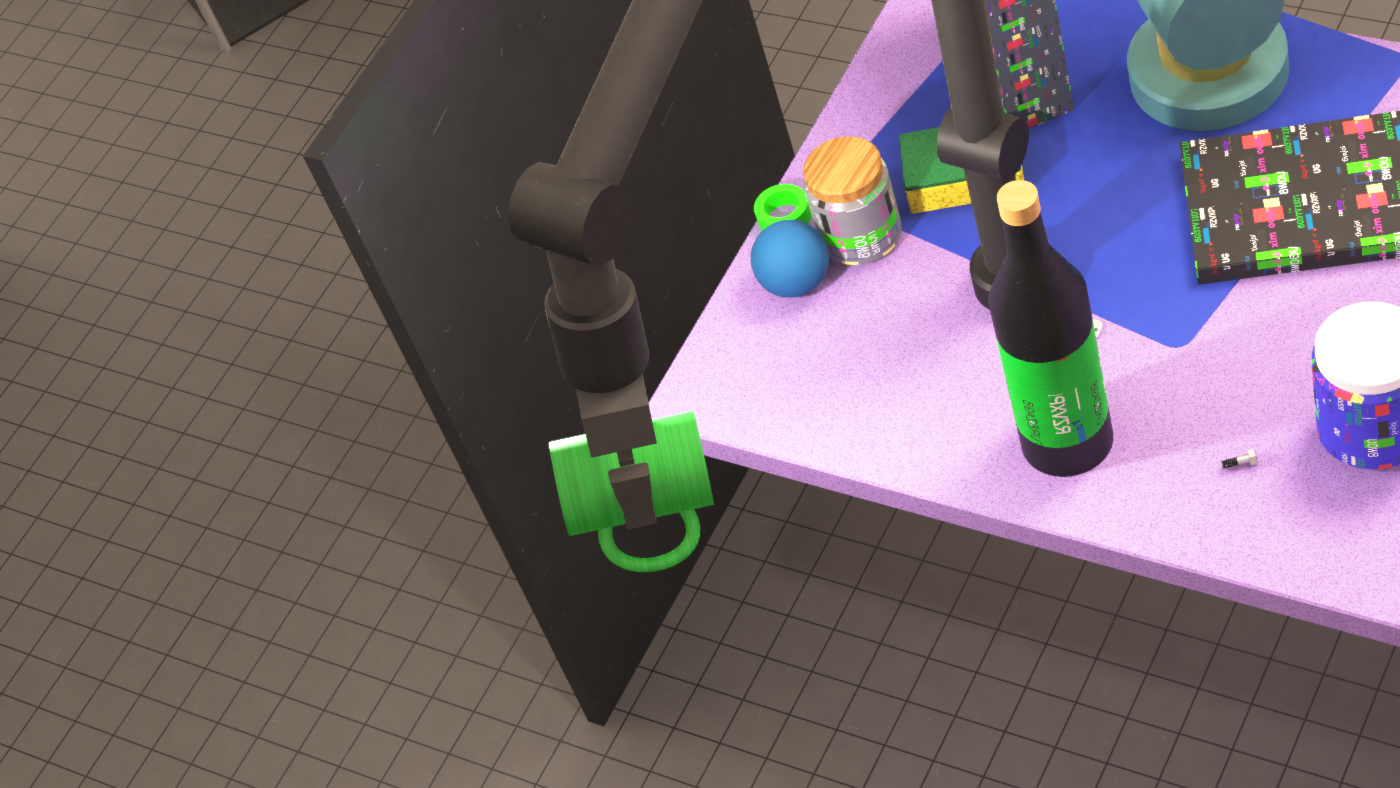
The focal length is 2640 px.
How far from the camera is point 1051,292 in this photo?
199.1 cm

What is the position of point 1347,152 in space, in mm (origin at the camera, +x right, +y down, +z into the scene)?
(554, -207, 2262)

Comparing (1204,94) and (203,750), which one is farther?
(203,750)

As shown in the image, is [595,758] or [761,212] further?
[595,758]

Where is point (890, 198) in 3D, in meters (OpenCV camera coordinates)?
(0.166, -0.170, 2.301)

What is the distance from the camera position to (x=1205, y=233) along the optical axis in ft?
7.360

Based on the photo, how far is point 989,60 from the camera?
2062 mm

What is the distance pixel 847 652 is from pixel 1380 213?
862mm

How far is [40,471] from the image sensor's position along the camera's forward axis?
3.275 m

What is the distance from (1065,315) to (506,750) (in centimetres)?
108.3

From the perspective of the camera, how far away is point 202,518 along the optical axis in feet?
10.389

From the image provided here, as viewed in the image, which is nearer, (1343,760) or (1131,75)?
(1131,75)

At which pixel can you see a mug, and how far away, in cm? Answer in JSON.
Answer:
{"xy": [668, 487], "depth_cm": 179.6}

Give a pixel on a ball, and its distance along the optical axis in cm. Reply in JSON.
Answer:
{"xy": [789, 258], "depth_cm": 228.1}

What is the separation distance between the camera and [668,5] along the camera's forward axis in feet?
5.411

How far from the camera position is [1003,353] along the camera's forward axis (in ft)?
6.742

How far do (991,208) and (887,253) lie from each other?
174mm

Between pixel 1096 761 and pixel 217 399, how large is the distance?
122.1 centimetres

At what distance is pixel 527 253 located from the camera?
2.483 m
